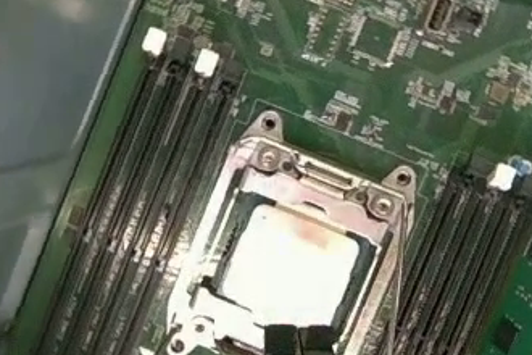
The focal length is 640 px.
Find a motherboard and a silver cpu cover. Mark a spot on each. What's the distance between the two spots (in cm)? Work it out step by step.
Motherboard: at (353, 133), depth ≈ 24.7 cm
Silver cpu cover: at (295, 246), depth ≈ 23.9 cm
Gap in the image plane ≈ 4.8 cm
Depth gap = 24.7 − 23.9 = 0.8 cm
Total distance = √(gap in the image plane² + depth gap²) = √(4.8² + 0.8²) = 4.9 cm
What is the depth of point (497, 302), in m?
0.239
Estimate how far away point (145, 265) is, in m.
0.247
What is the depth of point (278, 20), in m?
0.247
